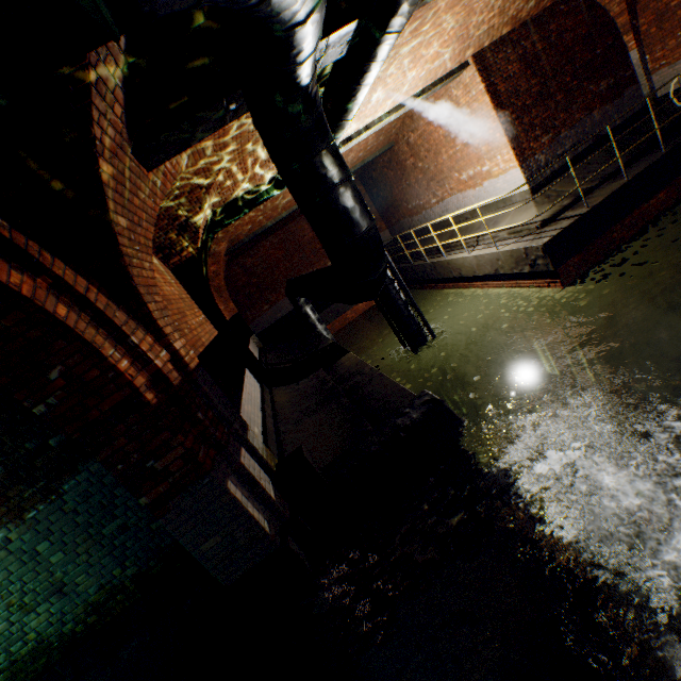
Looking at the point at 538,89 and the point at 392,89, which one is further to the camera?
the point at 538,89

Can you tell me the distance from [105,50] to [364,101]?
21.3 ft

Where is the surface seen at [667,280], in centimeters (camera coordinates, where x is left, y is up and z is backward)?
(-825, 152, -859)

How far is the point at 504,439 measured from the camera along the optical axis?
33.7 feet

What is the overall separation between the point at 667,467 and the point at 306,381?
792 centimetres

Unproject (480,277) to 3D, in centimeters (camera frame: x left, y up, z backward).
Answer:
(-427, 193, -1038)

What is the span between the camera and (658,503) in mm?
6707

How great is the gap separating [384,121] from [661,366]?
30.8 ft

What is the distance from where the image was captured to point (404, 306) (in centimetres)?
930

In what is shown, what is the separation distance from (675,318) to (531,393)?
3949 millimetres

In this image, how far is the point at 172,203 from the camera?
6285mm

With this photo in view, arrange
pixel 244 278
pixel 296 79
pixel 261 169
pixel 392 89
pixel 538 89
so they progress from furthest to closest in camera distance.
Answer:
pixel 244 278 → pixel 538 89 → pixel 392 89 → pixel 261 169 → pixel 296 79

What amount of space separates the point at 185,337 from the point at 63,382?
2.41 meters

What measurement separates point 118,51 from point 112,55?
0.25 feet

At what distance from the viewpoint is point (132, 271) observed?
3305mm

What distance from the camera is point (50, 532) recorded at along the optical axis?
3.59 m

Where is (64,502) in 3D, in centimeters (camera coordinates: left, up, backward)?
(290, -170, -357)

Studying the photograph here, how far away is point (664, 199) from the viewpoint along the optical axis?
820cm

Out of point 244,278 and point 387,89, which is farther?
point 244,278

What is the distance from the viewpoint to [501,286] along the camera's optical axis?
32.1 feet

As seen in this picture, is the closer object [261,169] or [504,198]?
[261,169]

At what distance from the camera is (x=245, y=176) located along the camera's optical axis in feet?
23.5

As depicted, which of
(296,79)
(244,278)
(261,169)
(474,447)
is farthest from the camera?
(244,278)
